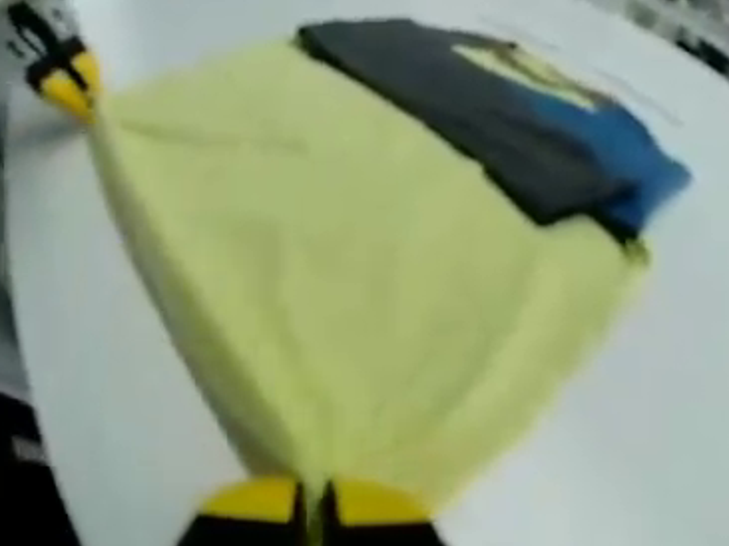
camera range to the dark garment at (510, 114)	275mm
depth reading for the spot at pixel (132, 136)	243mm
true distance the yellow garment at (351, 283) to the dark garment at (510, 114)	194mm
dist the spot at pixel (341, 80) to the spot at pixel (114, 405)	272mm
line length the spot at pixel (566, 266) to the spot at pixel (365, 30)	311mm
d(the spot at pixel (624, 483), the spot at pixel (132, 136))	333mm
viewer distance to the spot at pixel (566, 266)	185mm
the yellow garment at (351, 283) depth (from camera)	170mm
